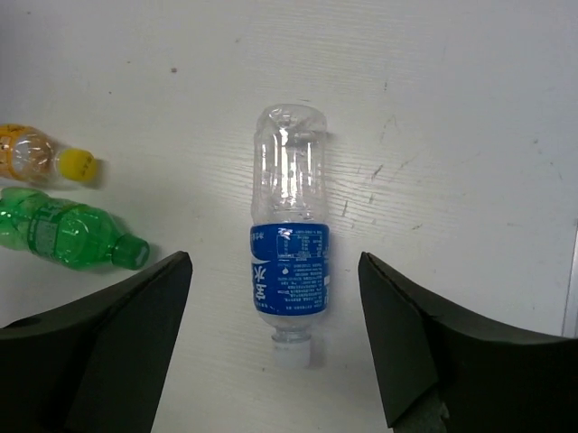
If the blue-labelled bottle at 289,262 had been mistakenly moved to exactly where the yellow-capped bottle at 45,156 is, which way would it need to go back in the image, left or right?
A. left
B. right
B.
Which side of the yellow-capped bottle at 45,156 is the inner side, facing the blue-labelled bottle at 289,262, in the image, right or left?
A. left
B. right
B.
